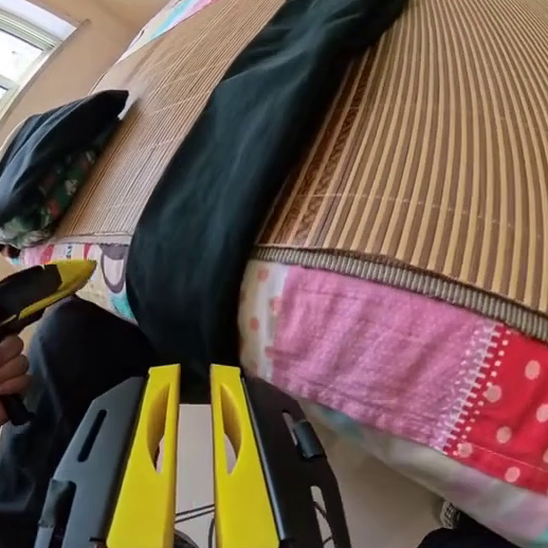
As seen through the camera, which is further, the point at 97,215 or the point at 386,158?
the point at 97,215

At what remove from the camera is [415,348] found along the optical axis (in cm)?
14.3

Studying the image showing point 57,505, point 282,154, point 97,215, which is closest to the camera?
point 57,505

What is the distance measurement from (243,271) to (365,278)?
0.09m

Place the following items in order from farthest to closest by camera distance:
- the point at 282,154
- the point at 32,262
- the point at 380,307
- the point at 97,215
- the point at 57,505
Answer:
1. the point at 32,262
2. the point at 97,215
3. the point at 282,154
4. the point at 380,307
5. the point at 57,505

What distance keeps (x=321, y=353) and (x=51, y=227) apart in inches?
22.67

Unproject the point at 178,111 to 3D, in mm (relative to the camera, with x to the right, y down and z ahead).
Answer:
(-121, -248, 409)

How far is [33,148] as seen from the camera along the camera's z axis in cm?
42.3

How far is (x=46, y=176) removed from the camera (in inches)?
17.30

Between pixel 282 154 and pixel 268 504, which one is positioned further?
pixel 282 154

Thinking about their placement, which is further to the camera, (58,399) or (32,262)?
(32,262)

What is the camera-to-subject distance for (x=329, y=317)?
171 millimetres

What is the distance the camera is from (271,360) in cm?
19.7

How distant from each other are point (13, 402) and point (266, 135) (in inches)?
12.83

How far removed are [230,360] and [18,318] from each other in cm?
19.3

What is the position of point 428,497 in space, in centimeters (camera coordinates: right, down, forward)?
(43.1, 49.1, 56.0)

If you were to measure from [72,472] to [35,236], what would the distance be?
0.64 meters

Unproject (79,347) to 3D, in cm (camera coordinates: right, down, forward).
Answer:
(-26.8, 8.9, 34.3)

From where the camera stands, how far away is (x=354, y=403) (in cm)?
16.1

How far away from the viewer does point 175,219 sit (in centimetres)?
24.8

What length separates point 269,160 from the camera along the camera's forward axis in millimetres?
225

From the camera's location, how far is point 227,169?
246 millimetres

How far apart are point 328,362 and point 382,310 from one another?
0.143ft
